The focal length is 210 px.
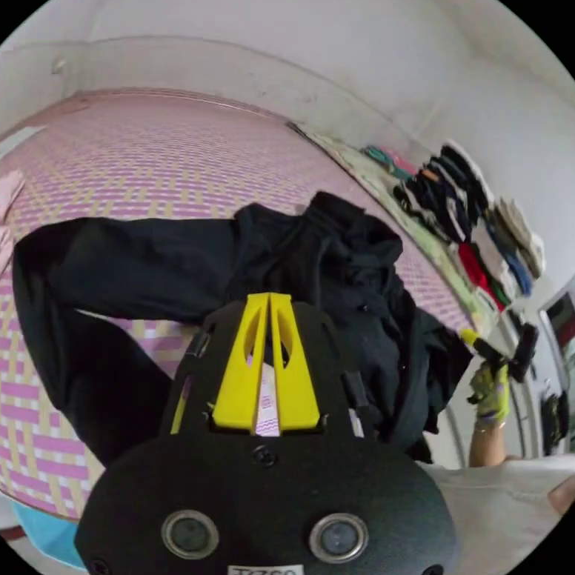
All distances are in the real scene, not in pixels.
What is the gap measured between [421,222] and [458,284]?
1.155 feet

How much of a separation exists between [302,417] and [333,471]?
0.071 feet

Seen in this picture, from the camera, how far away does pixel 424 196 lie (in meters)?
0.79

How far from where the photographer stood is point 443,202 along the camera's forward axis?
0.77 m

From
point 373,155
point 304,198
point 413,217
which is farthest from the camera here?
point 373,155

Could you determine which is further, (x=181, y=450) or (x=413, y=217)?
(x=413, y=217)

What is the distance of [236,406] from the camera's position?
6.2cm

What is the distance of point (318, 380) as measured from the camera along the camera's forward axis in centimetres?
7.3

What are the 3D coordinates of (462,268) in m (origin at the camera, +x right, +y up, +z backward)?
(0.707, 0.082, -0.674)

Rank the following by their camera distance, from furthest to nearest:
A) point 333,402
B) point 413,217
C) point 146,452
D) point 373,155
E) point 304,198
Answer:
point 373,155, point 413,217, point 304,198, point 333,402, point 146,452

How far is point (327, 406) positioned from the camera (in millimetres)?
64

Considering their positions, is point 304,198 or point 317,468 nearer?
point 317,468

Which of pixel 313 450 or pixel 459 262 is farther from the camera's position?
pixel 459 262

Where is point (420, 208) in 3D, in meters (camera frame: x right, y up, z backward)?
(0.611, 0.363, -0.812)

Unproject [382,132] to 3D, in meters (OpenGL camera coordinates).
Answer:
(0.939, 1.501, -1.585)

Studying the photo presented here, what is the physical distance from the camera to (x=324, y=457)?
44 mm

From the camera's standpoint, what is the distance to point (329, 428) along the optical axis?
57 mm

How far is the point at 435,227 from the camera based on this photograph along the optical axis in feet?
2.80

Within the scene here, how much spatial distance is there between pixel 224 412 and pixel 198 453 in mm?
18

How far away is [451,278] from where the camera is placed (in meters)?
0.66

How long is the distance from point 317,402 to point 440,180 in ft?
3.65

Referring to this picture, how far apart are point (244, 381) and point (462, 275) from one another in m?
0.94
